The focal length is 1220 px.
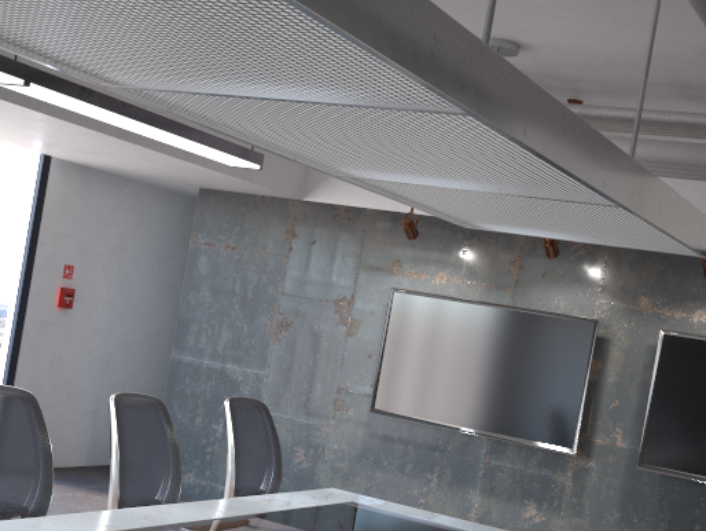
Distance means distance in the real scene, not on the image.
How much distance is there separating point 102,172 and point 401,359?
10.5 ft

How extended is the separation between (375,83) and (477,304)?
5.62 m

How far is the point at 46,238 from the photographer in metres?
9.92

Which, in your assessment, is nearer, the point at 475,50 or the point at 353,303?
the point at 475,50

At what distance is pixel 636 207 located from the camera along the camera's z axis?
4991 mm

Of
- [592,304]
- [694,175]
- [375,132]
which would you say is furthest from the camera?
[592,304]

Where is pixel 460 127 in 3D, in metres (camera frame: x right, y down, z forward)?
(0.33, -0.42, 3.79)

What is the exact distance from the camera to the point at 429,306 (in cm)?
901

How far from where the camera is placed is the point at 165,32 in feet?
10.3

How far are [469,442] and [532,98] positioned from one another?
542cm

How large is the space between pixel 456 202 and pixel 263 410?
63.1 inches

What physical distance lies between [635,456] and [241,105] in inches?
203

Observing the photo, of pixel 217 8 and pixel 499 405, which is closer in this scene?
pixel 217 8

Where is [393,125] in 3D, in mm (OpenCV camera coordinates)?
(131, -450, 3977)

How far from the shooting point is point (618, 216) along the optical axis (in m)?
5.37

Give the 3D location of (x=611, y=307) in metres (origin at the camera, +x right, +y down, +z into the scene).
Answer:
(1.81, 0.29, 8.51)

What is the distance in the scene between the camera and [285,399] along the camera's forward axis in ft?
31.5

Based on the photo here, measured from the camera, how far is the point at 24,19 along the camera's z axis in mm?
3295

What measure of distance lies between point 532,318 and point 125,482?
4.01 metres

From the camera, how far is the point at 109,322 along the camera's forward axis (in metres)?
10.8

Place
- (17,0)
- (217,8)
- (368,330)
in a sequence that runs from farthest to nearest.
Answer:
(368,330)
(17,0)
(217,8)

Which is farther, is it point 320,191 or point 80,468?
point 80,468

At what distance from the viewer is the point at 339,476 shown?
367 inches
